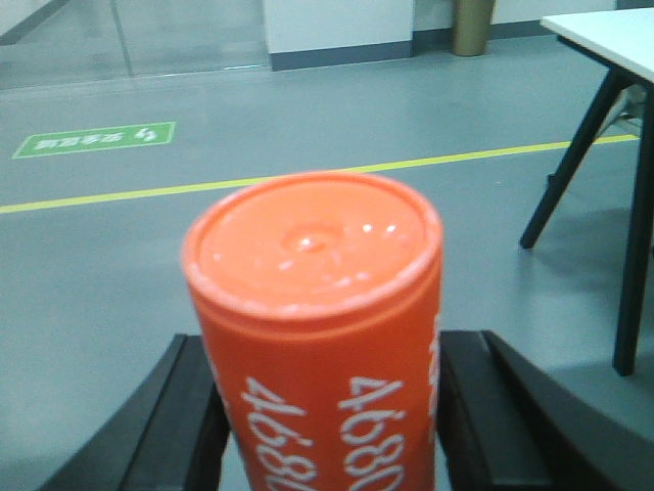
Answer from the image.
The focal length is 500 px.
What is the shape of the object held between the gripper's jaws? It is roughly cylindrical, with a rounded rim and a small circular mark at the centre of its end.
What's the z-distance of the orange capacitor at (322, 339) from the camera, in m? The depth is 0.07 meters.
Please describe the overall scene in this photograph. In the foreground, a glossy orange object bearing white printed characters is held between two dark gripper fingers. Behind it is a smooth grey-green floor with a yellow line across it and a green sign with white markings on the left. A table with a white top and black legs stands on the right, and a white wall section with a dark base is visible at the back.
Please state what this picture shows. The picture shows a shiny orange object with white printed characters held between two dark gripper fingers above a grey-green floor.
